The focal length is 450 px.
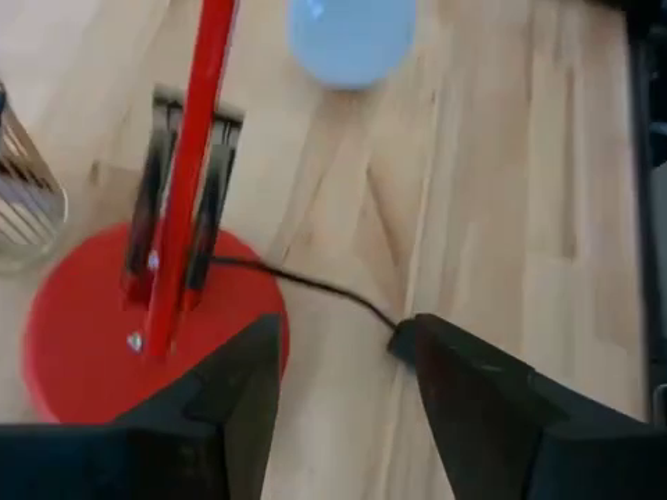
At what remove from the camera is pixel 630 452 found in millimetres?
46

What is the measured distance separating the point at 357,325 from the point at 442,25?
1.007ft

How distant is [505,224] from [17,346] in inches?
14.09

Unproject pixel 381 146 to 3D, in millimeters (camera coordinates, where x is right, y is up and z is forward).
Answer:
(38, 84, 370)

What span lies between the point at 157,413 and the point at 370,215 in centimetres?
29.5

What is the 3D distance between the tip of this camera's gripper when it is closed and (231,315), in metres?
0.17

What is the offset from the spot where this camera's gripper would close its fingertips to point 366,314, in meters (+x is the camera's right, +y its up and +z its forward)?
(0.019, -0.025, 0.208)

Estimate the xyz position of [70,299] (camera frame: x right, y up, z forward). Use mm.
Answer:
(-148, -28, 243)

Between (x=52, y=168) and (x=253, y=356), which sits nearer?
(x=253, y=356)

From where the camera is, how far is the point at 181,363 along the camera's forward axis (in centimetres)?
24.9

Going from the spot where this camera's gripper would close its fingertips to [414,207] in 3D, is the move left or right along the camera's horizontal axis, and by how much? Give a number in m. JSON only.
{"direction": "right", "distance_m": 0.060}

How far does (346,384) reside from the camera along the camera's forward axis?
29.8 cm

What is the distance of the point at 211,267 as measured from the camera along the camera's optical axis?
27.7cm

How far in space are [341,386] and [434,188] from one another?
17.6 centimetres

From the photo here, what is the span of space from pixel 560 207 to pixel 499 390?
37.6 centimetres

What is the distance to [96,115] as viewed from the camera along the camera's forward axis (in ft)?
1.02

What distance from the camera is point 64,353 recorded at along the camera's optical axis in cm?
23.3

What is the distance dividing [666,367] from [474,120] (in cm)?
25.4

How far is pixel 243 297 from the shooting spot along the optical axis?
276mm

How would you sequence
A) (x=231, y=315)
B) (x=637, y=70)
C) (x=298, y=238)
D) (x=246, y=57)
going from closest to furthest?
(x=231, y=315), (x=298, y=238), (x=246, y=57), (x=637, y=70)

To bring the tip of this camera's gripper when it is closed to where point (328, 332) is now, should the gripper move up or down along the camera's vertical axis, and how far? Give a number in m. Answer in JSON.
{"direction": "down", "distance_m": 0.036}

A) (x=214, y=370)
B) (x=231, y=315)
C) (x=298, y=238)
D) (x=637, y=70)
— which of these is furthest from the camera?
(x=637, y=70)

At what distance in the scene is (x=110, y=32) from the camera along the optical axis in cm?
33.7

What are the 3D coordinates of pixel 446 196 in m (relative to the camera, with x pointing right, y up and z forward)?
(0.091, 0.043, 0.370)

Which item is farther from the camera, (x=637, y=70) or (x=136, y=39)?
(x=637, y=70)

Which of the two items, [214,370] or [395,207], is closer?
[214,370]

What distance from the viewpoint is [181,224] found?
150 mm
